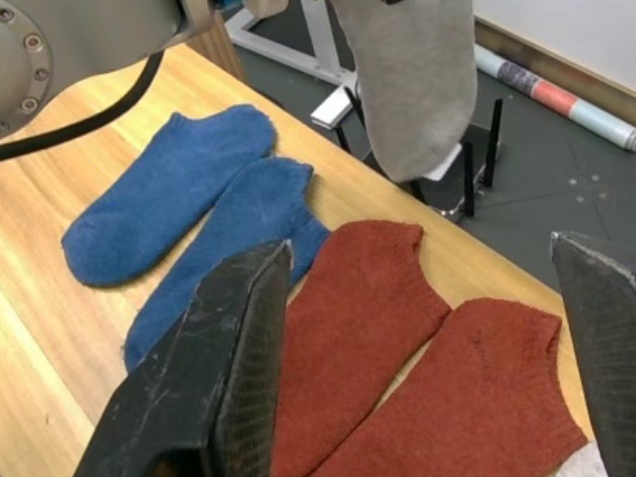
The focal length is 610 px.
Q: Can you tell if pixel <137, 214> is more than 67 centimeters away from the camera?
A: no
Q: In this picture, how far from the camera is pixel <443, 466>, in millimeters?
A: approximately 310 millimeters
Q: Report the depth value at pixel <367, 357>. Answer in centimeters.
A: approximately 34.9 centimeters
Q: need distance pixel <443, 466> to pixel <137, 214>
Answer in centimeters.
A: approximately 27.1 centimeters
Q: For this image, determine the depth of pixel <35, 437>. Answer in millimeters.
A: approximately 375 millimeters
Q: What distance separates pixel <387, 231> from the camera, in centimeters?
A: approximately 39.1 centimeters
